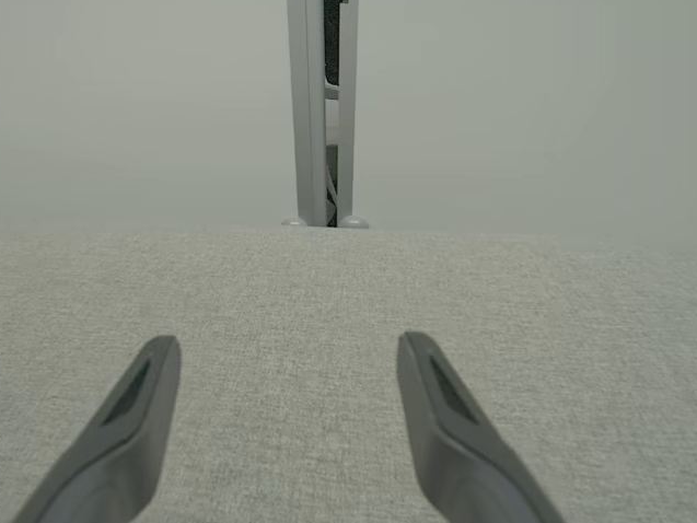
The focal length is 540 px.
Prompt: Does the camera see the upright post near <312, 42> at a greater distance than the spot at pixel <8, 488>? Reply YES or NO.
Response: YES

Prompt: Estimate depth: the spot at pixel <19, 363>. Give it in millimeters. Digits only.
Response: 209

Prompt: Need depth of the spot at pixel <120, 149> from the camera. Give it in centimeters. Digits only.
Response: 61.9

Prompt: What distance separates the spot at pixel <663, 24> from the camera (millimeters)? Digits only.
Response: 545

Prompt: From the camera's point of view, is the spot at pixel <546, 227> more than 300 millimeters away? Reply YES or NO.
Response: YES

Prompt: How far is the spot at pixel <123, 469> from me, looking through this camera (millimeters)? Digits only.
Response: 72

